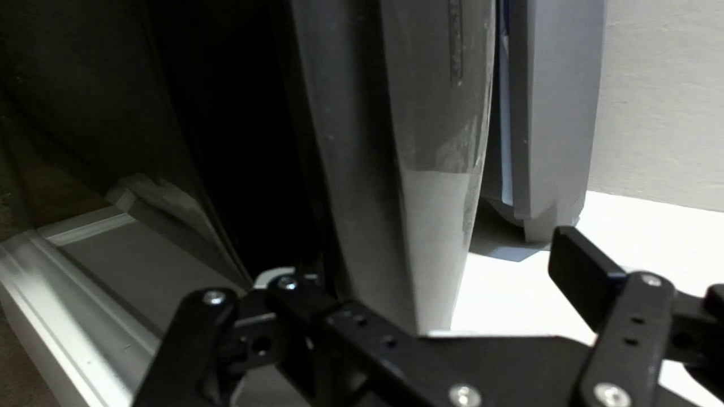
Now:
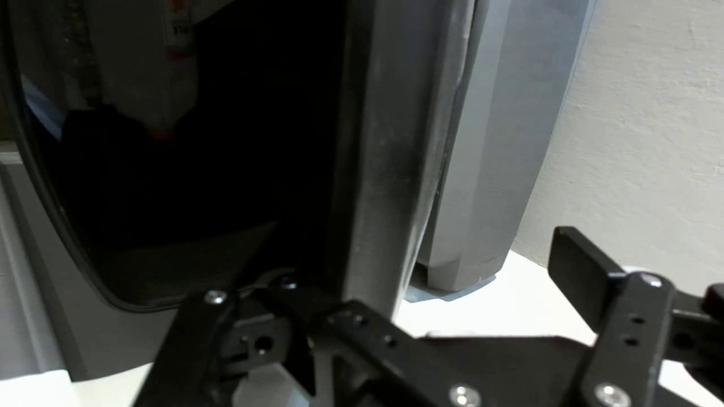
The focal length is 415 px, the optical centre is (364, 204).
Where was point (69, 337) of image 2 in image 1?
hidden
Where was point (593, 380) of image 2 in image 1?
on the gripper
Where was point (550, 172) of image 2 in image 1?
[600, 101]
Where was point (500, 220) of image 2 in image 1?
[578, 157]
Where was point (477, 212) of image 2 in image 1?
[563, 153]
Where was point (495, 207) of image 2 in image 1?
[574, 144]
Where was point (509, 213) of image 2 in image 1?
[583, 149]
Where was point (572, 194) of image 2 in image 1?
[629, 115]
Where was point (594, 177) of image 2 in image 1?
[649, 92]
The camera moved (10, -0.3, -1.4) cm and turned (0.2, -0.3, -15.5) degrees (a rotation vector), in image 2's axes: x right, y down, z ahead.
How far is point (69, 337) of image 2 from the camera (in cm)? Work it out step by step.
Match in image 1: hidden, so can't triangulate
Depth ≈ 33.3 cm
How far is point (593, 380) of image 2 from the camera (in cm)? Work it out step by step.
Match in image 1: it moves with the camera, so can't triangulate
Depth ≈ 7.3 cm
